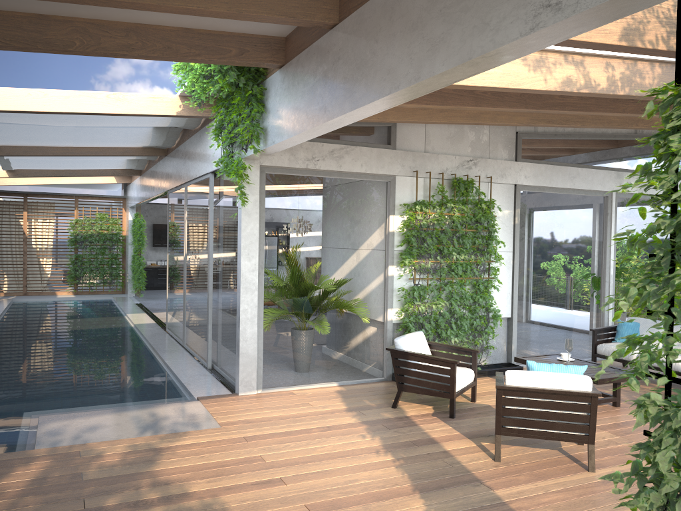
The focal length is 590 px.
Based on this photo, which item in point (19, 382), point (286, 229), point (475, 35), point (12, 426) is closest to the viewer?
point (475, 35)

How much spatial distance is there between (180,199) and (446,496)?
296 inches

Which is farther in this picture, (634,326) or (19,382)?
(634,326)

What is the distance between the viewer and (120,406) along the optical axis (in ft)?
21.4

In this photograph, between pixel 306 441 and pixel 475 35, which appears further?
pixel 306 441

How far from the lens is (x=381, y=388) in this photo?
720cm

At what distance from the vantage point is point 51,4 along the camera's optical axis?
14.6 feet

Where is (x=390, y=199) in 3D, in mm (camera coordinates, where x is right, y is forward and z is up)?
(635, 7557, 712)

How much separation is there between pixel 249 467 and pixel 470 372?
288cm

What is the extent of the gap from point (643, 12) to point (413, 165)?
3637 mm

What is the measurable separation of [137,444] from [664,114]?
4687 mm

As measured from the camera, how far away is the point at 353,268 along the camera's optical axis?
741 centimetres

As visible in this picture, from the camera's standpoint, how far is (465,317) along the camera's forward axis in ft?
25.9

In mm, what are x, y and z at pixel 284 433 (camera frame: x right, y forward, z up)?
(-521, 5467, -1649)

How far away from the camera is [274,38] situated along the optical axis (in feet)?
17.8

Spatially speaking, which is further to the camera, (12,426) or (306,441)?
(12,426)

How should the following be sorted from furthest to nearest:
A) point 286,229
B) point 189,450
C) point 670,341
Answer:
point 286,229 → point 189,450 → point 670,341

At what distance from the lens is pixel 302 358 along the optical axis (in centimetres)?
715

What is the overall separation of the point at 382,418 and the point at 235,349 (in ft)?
7.27

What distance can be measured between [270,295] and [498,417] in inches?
122

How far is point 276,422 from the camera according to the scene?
5.80 meters

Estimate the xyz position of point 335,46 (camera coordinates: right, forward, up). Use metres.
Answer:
(-0.04, 4.41, 1.57)

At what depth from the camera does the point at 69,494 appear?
409 centimetres
